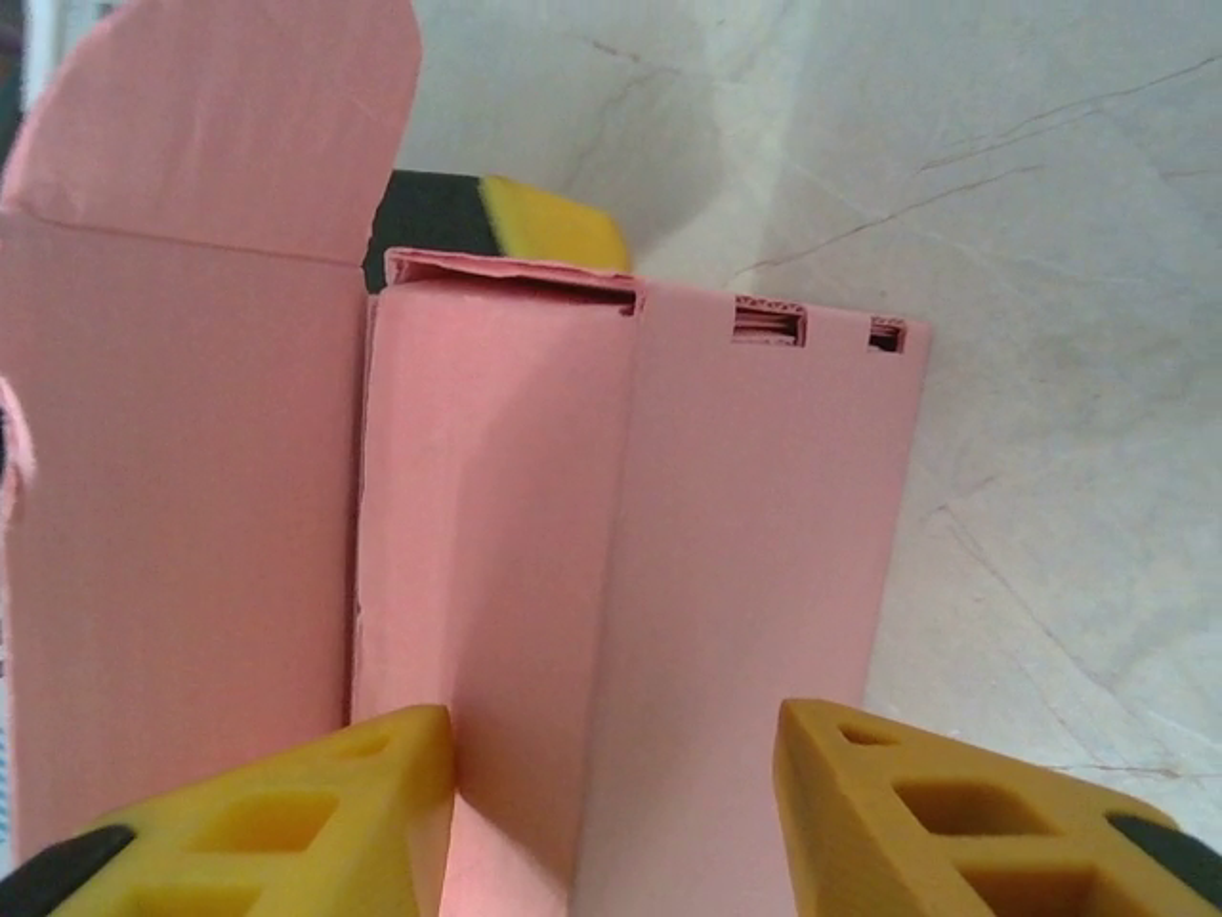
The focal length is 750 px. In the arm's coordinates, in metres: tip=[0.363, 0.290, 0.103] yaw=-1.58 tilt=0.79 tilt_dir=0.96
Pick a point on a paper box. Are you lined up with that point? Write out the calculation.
Paper box: at (747, 572)
Spot straight below the gripper: (614, 744)
Offset right in the image ≈ 0.008 m
Offset up in the image ≈ 0.019 m
Image right, in the arm's axes = (cos(yaw), sin(yaw)) = (cos(-1.58), sin(-1.58)) = (-0.009, -1.000)
Image up, in the arm's axes = (-sin(yaw), cos(yaw)) = (1.000, -0.009)
Move = offset right × image right + offset up × image up = 0.008 × (-0.009, -1.000) + 0.019 × (1.000, -0.009) = (0.019, -0.008) m
New position = tip + move = (0.363, 0.290) + (0.019, -0.008) = (0.382, 0.282) m
Distance to move = √(0.019² + (-0.008)²) = 0.021 m
Lined up (within 0.02 m)? 0.021 ≥ 0.02, so no
